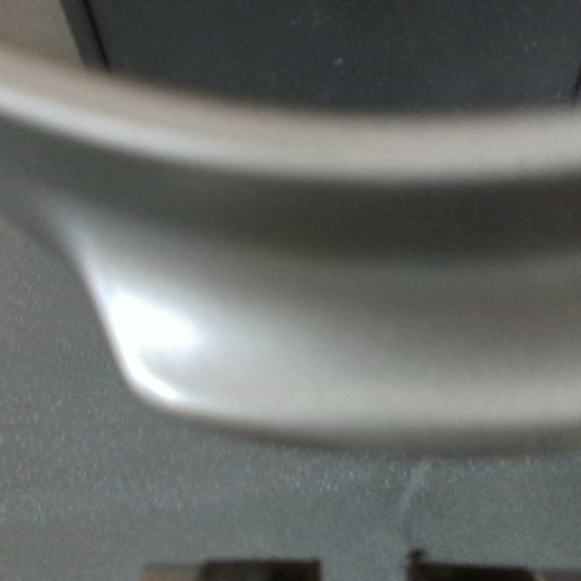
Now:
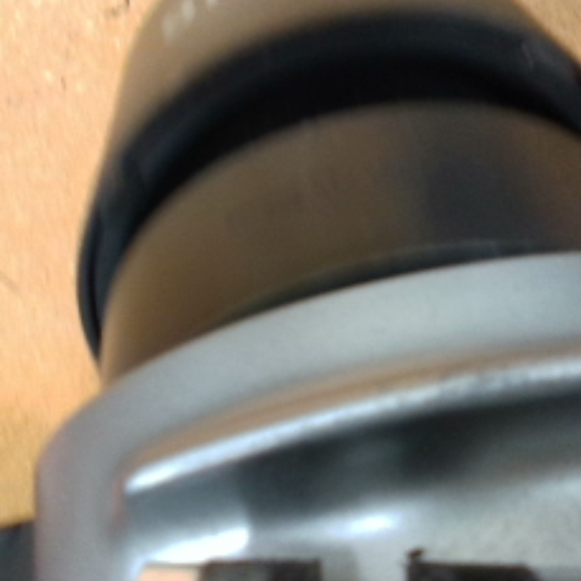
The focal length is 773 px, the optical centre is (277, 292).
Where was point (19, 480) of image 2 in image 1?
out of view
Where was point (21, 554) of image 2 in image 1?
out of view
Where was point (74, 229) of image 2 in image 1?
out of view
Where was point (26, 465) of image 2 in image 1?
out of view
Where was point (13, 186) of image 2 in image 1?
out of view
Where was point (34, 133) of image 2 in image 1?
out of view
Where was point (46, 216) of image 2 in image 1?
out of view
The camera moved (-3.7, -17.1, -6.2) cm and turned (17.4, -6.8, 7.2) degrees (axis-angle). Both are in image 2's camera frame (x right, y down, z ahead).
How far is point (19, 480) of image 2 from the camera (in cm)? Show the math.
Same point in image 1: out of view, so can't triangulate
Estimated depth ≈ 58.5 cm
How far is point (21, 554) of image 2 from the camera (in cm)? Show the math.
Same point in image 1: out of view, so can't triangulate
Estimated depth ≈ 59.4 cm
